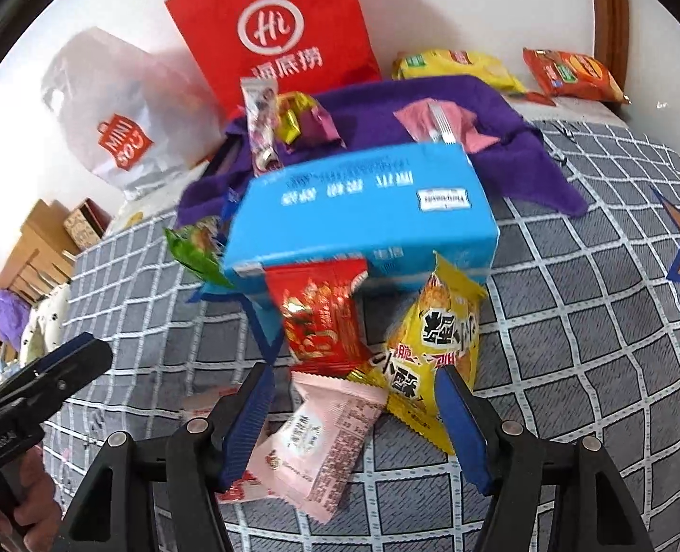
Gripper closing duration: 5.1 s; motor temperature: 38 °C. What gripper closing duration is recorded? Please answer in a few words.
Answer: 5.1 s
Not the pixel distance, the real one: how far is the red packet @ (320, 317) from the blue tissue pack @ (363, 212)?
Answer: 58 millimeters
Is the pale pink packet @ (320, 445) nearer the camera than the red packet @ (320, 317), or is it the reverse?
Answer: The pale pink packet
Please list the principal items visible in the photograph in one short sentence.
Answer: The photograph shows several colourful snack packets, a blue package, a purple cloth, a red bag and a white plastic bag on or around a grey covered surface.
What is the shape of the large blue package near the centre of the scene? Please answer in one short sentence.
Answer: The large blue package is a rectangular block.
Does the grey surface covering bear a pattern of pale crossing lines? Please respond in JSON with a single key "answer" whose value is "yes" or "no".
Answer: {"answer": "yes"}
Roughly how far is the pale pink packet @ (320, 445) from the yellow packet @ (434, 341) in the actual scene?
Answer: 74 millimeters
